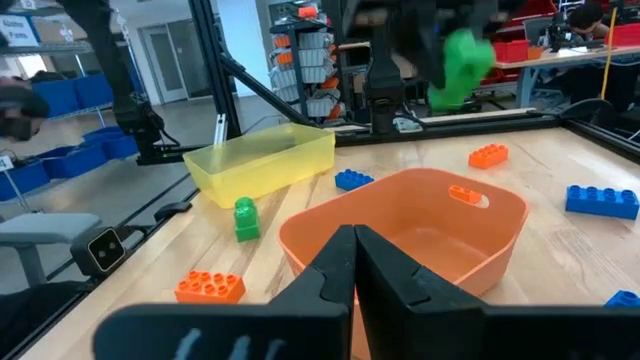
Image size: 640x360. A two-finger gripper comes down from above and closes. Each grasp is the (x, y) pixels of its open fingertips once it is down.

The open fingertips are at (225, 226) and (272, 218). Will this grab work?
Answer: Yes

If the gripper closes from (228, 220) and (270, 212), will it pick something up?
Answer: Yes

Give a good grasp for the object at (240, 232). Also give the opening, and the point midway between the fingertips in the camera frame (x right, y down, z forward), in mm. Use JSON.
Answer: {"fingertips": [[230, 227], [267, 221]], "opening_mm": 51, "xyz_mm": [-101, 61, 453]}

